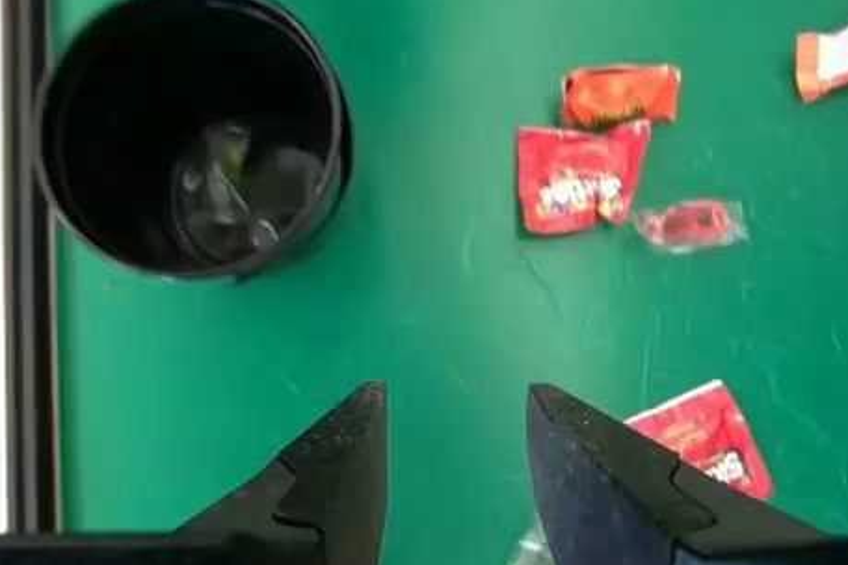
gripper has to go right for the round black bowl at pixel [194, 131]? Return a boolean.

False

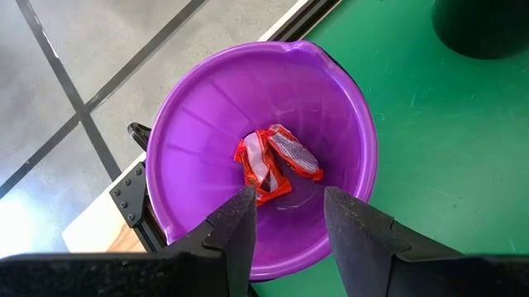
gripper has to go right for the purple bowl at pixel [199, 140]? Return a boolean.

False

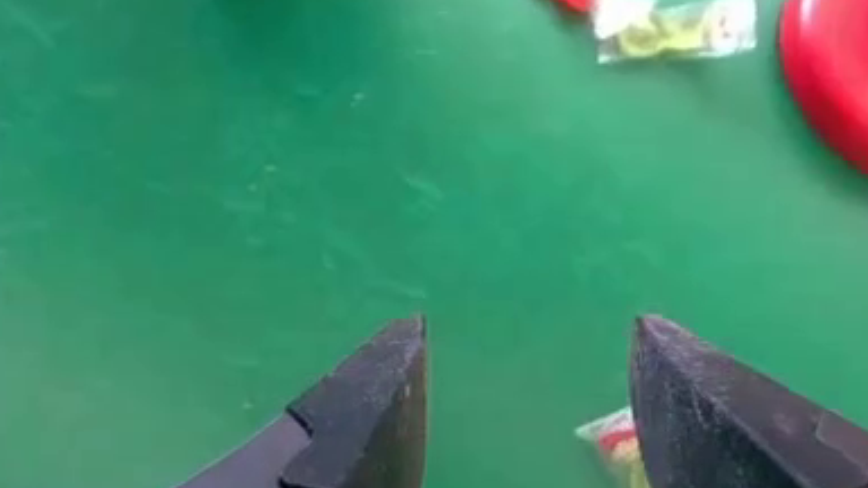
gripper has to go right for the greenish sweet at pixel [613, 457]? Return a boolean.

True

